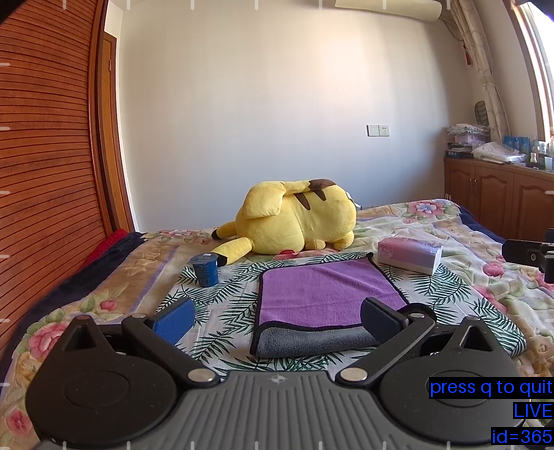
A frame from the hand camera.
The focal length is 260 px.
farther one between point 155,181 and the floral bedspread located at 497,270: point 155,181
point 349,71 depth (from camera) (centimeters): 150
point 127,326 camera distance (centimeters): 8
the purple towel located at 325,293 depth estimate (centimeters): 51
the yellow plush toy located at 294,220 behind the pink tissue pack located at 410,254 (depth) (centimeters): 23
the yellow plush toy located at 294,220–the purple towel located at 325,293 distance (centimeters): 32
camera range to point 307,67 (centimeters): 150
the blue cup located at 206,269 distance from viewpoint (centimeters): 57
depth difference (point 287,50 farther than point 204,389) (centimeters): 140
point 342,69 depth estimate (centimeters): 150
